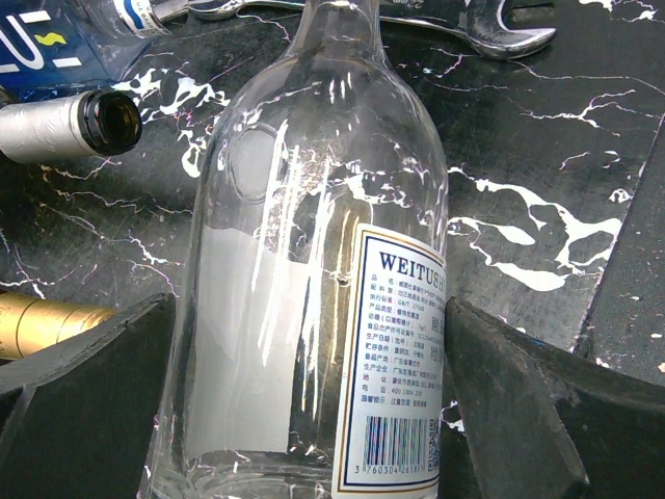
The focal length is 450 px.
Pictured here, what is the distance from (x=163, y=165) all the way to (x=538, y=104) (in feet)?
0.654

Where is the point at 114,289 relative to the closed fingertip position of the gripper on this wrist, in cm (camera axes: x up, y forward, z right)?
(-0.3, 9.0, -11.1)

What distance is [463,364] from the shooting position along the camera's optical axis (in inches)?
5.16

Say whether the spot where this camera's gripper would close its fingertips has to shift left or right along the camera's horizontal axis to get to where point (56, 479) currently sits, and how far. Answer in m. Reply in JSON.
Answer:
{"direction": "left", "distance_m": 0.043}

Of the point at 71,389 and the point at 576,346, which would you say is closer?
the point at 71,389

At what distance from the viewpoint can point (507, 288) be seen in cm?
18.5

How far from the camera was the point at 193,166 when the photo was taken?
0.251m

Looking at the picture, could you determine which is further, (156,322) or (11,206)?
(11,206)

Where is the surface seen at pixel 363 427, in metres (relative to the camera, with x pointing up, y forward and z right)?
(-0.043, 0.108, 0.007)

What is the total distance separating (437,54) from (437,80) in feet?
0.052

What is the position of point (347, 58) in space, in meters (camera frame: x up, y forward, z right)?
(0.060, 0.142, 0.005)

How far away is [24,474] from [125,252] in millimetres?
191

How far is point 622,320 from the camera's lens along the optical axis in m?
0.177

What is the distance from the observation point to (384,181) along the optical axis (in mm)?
128

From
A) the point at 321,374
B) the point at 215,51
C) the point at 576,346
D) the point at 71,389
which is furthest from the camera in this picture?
the point at 215,51

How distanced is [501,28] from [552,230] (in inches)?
4.05

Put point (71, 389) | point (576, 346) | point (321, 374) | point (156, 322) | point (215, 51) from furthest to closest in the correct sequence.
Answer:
point (215, 51), point (576, 346), point (156, 322), point (321, 374), point (71, 389)

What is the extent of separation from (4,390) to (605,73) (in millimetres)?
242

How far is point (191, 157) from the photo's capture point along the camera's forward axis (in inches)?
9.99

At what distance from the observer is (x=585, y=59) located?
0.207 meters

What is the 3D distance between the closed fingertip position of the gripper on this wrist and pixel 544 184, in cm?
11.8

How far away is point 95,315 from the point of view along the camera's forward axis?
182 millimetres

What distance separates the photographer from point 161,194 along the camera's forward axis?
251 mm

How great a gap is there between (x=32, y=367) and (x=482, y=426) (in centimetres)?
10.5

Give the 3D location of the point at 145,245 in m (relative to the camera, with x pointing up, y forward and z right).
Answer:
(0.002, 0.243, -0.103)

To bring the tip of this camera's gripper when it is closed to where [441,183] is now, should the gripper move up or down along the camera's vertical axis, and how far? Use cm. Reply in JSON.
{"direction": "up", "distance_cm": 4.1}
